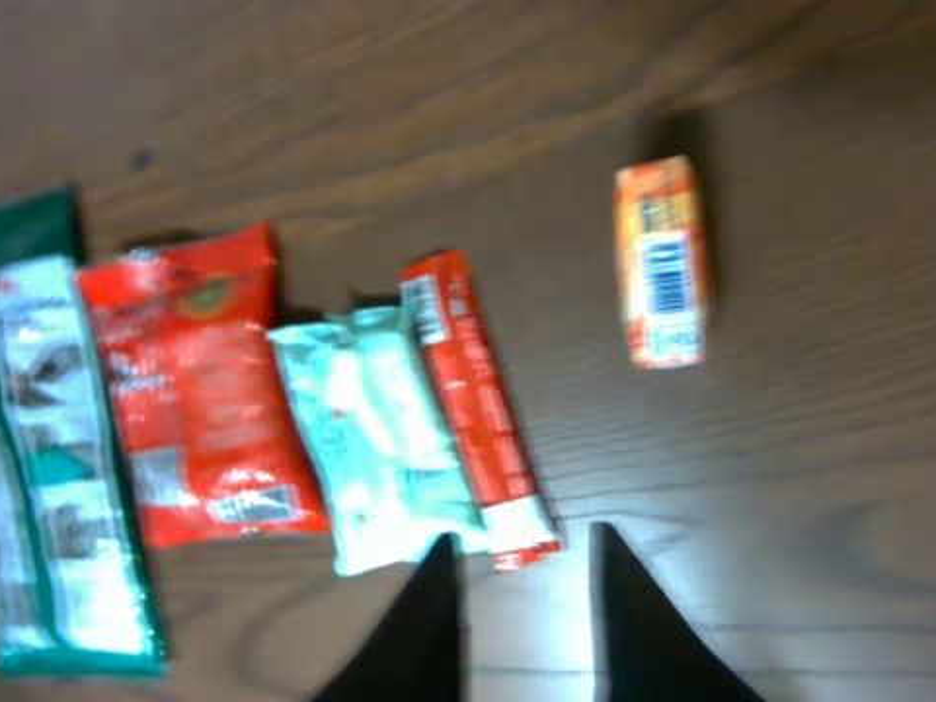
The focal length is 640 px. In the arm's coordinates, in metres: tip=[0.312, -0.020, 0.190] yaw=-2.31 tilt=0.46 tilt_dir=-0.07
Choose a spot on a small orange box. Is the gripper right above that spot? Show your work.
Small orange box: pixel (660, 225)
Going straight down, the gripper lands at: (645, 395)
Error right in the image ≈ 0.008 m
Error up in the image ≈ 0.070 m
Image right, in the arm's axes = (cos(yaw), sin(yaw)) = (cos(-2.31), sin(-2.31)) = (-0.674, -0.739)
Image up, in the arm's axes = (-sin(yaw), cos(yaw)) = (0.739, -0.674)
Move = error right × image right + error up × image up = 0.008 × (-0.674, -0.739) + 0.070 × (0.739, -0.674) = (0.046, -0.053) m
Target = tip + move = (0.312, -0.020) + (0.046, -0.053) = (0.358, -0.073) m
Distance to move = √(0.046² + (-0.053)²) = 0.070 m
Lined up (within 0.02 m)? 0.070 ≥ 0.02, so no
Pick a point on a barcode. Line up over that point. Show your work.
Barcode: pixel (422, 293)
Going straight down, the gripper lands at: (645, 395)
Error right in the image ≈ -0.106 m
Error up in the image ≈ 0.045 m
Image right, in the arm's axes = (cos(yaw), sin(yaw)) = (cos(-2.31), sin(-2.31)) = (-0.674, -0.739)
Image up, in the arm's axes = (-sin(yaw), cos(yaw)) = (0.739, -0.674)
Move = error right × image right + error up × image up = -0.106 × (-0.674, -0.739) + 0.045 × (0.739, -0.674) = (0.105, 0.048) m
Target = tip + move = (0.312, -0.020) + (0.105, 0.048) = (0.417, 0.028) m
Distance to move = √(0.105² + 0.048²) = 0.115 m
Already lined up (within 0.02 m)? 0.115 ≥ 0.02, so no
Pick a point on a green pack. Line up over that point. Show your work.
Green pack: pixel (75, 623)
Going straight down, the gripper lands at: (645, 395)
Error right in the image ≈ -0.344 m
Error up in the image ≈ -0.160 m
Image right, in the arm's axes = (cos(yaw), sin(yaw)) = (cos(-2.31), sin(-2.31)) = (-0.674, -0.739)
Image up, in the arm's axes = (-sin(yaw), cos(yaw)) = (0.739, -0.674)
Move = error right × image right + error up × image up = -0.344 × (-0.674, -0.739) + (-0.160) × (0.739, -0.674) = (0.114, 0.362) m
Target = tip + move = (0.312, -0.020) + (0.114, 0.362) = (0.426, 0.342) m
Distance to move = √(0.114² + 0.362²) = 0.380 m
Already lined up (within 0.02 m)? 0.380 ≥ 0.02, so no
